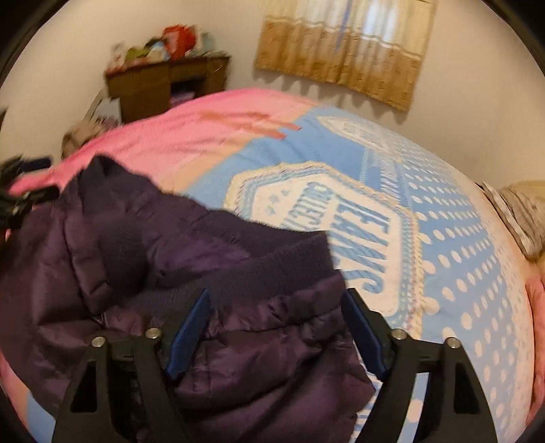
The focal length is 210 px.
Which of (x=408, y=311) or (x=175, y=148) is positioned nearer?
(x=408, y=311)

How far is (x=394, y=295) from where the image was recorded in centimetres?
21.7

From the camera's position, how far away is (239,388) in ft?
0.30

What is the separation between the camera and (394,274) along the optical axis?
0.24 meters

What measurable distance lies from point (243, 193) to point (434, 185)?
0.58 metres

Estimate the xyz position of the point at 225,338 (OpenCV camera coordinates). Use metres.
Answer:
(-0.029, 0.063, 0.114)

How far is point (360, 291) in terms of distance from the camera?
21.6 centimetres

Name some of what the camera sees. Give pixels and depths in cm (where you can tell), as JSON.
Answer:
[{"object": "blue-and-white patterned cover", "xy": [443, 222], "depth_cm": 35.9}, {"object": "ribbed band", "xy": [273, 273]}, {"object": "jacket", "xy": [255, 358], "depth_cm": 10.7}]

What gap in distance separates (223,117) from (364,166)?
1.317ft

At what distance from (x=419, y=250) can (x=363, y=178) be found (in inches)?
7.67

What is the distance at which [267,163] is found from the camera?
1.200 feet

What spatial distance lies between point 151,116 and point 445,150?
242.7cm

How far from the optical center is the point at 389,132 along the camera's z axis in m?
0.84

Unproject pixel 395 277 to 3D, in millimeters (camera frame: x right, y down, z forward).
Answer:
(159, 56, 237)

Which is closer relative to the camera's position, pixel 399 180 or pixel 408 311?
pixel 408 311

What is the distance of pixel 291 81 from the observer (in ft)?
5.08

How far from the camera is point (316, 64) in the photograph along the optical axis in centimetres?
130.6

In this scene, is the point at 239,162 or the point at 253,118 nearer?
the point at 239,162
